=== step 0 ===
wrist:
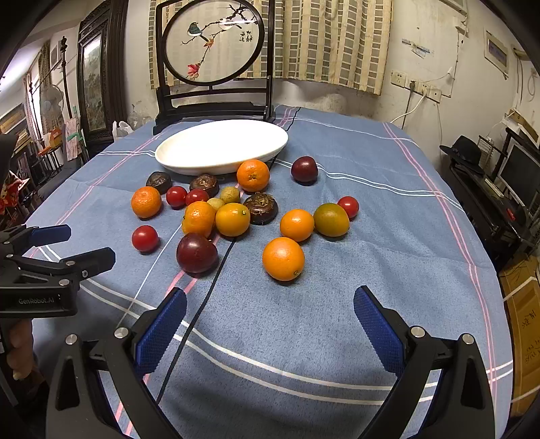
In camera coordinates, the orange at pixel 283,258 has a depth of 17cm.
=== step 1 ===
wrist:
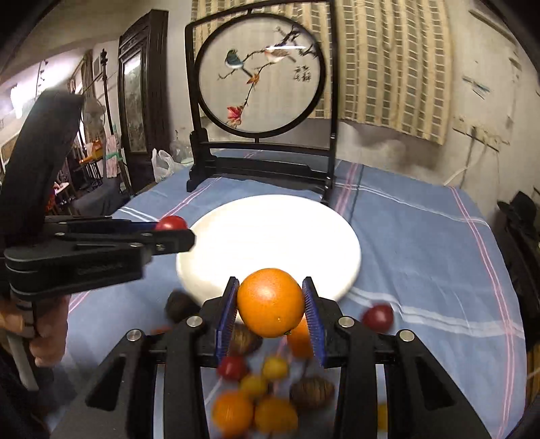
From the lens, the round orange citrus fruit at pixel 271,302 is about 10cm away.
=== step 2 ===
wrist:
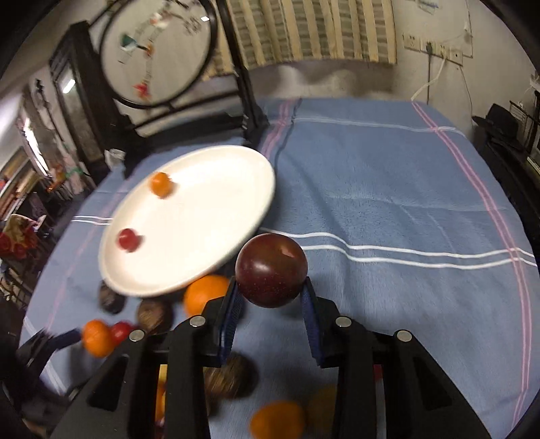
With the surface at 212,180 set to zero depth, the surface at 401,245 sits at -12cm.
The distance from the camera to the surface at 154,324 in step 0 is 7cm.
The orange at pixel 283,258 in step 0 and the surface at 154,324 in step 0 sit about 12cm from each other.
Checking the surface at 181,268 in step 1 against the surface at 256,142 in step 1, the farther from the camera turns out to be the surface at 256,142 in step 1.
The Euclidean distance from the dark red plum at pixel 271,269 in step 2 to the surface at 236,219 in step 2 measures 14cm.
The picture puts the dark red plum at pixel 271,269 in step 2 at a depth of 10cm.
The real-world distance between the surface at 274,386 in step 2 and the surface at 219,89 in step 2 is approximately 119cm.
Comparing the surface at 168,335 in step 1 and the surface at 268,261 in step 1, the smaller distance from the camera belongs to the surface at 168,335 in step 1.
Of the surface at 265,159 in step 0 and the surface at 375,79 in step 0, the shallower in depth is the surface at 265,159 in step 0.
